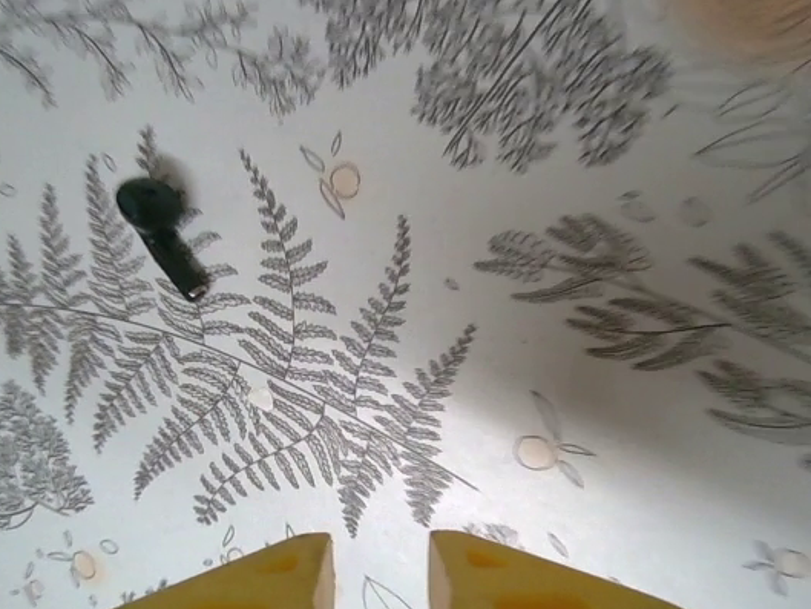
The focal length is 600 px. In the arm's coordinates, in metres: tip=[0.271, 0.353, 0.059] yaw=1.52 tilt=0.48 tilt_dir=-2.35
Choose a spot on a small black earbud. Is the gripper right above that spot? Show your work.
Small black earbud: at (149, 204)
Where the gripper would land: (452, 460)
Offset right in the image ≈ -0.072 m
Offset up in the image ≈ 0.060 m
Image right, in the arm's axes = (cos(yaw), sin(yaw)) = (cos(1.52), sin(1.52)) = (0.051, 0.999)
Image up, in the arm's axes = (-sin(yaw), cos(yaw)) = (-0.999, 0.051)
Move = offset right × image right + offset up × image up = -0.072 × (0.051, 0.999) + 0.060 × (-0.999, 0.051) = (-0.064, -0.069) m
Target = tip + move = (0.271, 0.353) + (-0.064, -0.069) = (0.207, 0.284) m
Distance to move = √((-0.064)² + (-0.069)²) = 0.094 m
Lined up (within 0.02 m)? 0.094 ≥ 0.02, so no
